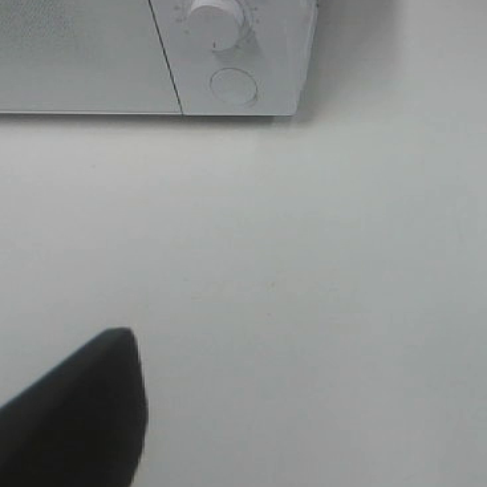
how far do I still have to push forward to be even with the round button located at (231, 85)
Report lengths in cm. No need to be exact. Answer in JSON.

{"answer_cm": 41}

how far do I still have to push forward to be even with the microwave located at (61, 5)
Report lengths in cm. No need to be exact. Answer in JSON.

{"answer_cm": 39}

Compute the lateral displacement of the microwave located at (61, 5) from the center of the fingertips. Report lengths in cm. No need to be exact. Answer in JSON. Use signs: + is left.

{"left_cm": 19}

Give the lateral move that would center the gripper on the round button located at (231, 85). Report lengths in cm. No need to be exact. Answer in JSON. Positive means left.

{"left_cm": 8}

